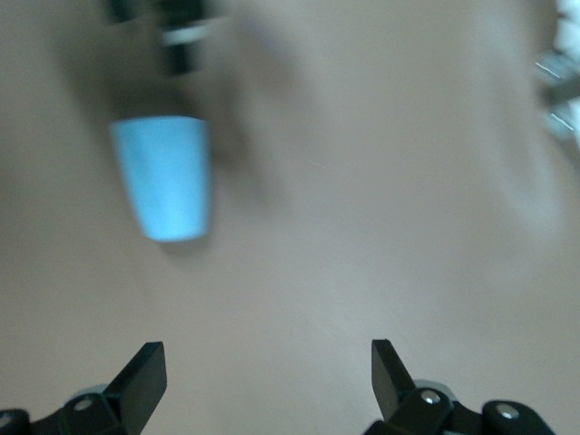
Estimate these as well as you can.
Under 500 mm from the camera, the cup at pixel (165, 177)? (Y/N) Y
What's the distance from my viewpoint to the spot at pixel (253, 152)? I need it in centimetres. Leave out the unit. 36.5
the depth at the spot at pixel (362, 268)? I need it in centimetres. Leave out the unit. 38.0
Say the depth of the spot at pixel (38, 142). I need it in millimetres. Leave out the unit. 350
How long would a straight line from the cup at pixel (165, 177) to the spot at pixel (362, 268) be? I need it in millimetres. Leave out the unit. 220
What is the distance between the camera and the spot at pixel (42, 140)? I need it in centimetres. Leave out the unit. 35.0
